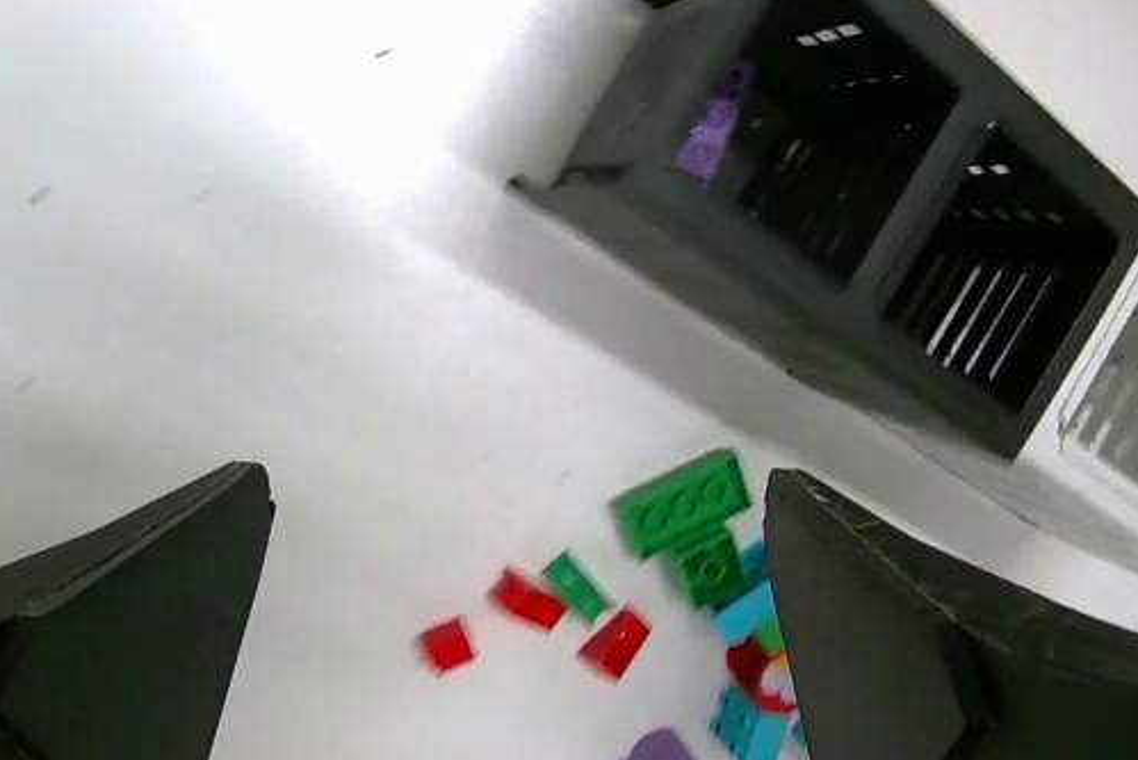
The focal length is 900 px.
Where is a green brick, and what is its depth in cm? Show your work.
Position in the image: (664, 512)
Endpoints: (621, 531), (741, 476)
Size in the image = √((741 − 621)² + (531 − 476)²) = 132 px
Actual size ≈ 6.7 cm
Depth = focal length × actual size ÷ size in the image = 900 × 6.7 ÷ 132 = 45.7 cm
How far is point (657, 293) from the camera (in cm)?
41.6
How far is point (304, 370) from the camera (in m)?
0.38
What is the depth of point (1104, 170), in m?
0.32
